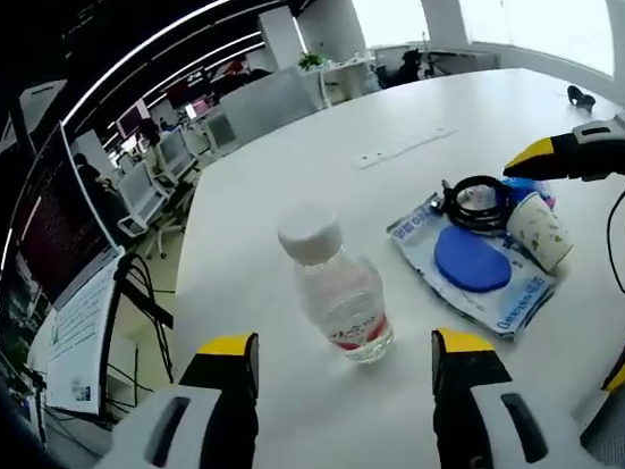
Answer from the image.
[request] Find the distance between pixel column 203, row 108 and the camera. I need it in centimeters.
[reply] Around 270.9 centimeters.
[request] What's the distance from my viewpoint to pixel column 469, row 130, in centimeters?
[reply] Around 46.5 centimeters.
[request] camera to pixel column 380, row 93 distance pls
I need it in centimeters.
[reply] Around 91.0 centimeters.
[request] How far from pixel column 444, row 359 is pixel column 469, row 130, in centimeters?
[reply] Around 60.5 centimeters.
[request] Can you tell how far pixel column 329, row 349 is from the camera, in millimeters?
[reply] Around 242 millimeters.
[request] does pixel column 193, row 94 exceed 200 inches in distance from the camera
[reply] No.
